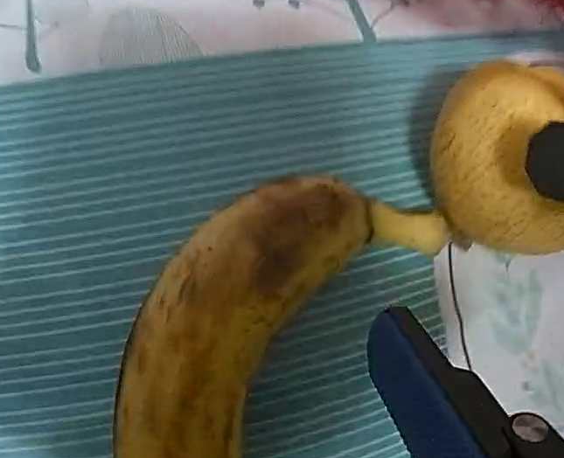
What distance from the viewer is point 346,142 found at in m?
0.186

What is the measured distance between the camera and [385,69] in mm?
200

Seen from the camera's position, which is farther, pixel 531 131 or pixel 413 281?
pixel 413 281

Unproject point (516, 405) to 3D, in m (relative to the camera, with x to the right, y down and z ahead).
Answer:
(0.090, 0.066, 0.180)

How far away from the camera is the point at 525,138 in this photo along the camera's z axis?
142 mm

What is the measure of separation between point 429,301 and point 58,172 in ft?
0.426

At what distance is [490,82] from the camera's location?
0.151 meters

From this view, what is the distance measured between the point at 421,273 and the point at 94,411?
0.374 feet

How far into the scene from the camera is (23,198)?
150mm

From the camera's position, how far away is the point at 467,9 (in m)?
0.225

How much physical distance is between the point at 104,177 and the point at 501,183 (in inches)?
4.70

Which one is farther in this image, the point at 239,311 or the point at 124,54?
the point at 124,54

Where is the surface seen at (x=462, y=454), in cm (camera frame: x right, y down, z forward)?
(3.2, 3.8, 8.1)

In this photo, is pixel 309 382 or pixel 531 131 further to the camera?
pixel 309 382

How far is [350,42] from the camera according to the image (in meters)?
0.199

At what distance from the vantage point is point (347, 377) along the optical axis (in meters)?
0.165

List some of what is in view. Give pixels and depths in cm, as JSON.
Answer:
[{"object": "spotted brown-yellow banana", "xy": [212, 343], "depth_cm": 12.6}, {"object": "bruised yellow pear", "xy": [494, 169], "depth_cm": 14.6}]
